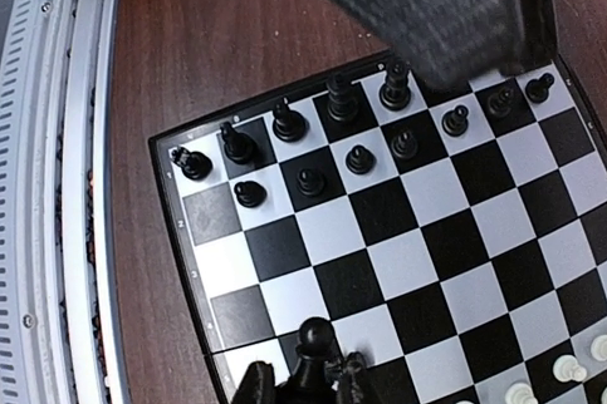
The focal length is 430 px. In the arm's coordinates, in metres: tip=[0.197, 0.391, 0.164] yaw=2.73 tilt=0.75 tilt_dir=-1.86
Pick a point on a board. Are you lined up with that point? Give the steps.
Board: at (474, 261)
Going straight down, the gripper lands at: (307, 379)
Offset right in the image ≈ 0.078 m
Offset up in the image ≈ 0.034 m
Image right, in the arm's axes = (cos(yaw), sin(yaw)) = (cos(2.73), sin(2.73)) = (-0.916, 0.400)
Image up, in the arm's axes = (-sin(yaw), cos(yaw)) = (-0.400, -0.916)
Move = offset right · image right + offset up · image up = 0.078 · (-0.916, 0.400) + 0.034 · (-0.400, -0.916) = (-0.085, 0.000) m
New position = tip + move = (0.197, 0.391) + (-0.085, 0.000) = (0.112, 0.391) m
Distance to move = √((-0.085)² + 0.000²) = 0.085 m
Lined up (within 0.02 m)? 0.085 ≥ 0.02, so no
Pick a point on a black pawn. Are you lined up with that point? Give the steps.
Black pawn: at (396, 94)
Going straight down, the gripper lands at: (307, 379)
Offset right in the image ≈ 0.040 m
Offset up in the image ≈ 0.132 m
Image right, in the arm's axes = (cos(yaw), sin(yaw)) = (cos(2.73), sin(2.73)) = (-0.916, 0.400)
Image up, in the arm's axes = (-sin(yaw), cos(yaw)) = (-0.400, -0.916)
Move = offset right · image right + offset up · image up = 0.040 · (-0.916, 0.400) + 0.132 · (-0.400, -0.916) = (-0.089, -0.105) m
New position = tip + move = (0.197, 0.391) + (-0.089, -0.105) = (0.108, 0.286) m
Distance to move = √((-0.089)² + (-0.105)²) = 0.138 m
Lined up (within 0.02 m)? 0.138 ≥ 0.02, so no
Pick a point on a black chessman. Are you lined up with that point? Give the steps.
Black chessman: at (195, 166)
Going straight down, the gripper lands at: (307, 379)
Offset right in the image ≈ -0.080 m
Offset up in the image ≈ 0.095 m
Image right, in the arm's axes = (cos(yaw), sin(yaw)) = (cos(2.73), sin(2.73)) = (-0.916, 0.400)
Image up, in the arm's axes = (-sin(yaw), cos(yaw)) = (-0.400, -0.916)
Move = offset right · image right + offset up · image up = -0.080 · (-0.916, 0.400) + 0.095 · (-0.400, -0.916) = (0.035, -0.119) m
New position = tip + move = (0.197, 0.391) + (0.035, -0.119) = (0.232, 0.272) m
Distance to move = √(0.035² + (-0.119)²) = 0.124 m
Lined up (within 0.02 m)? 0.124 ≥ 0.02, so no
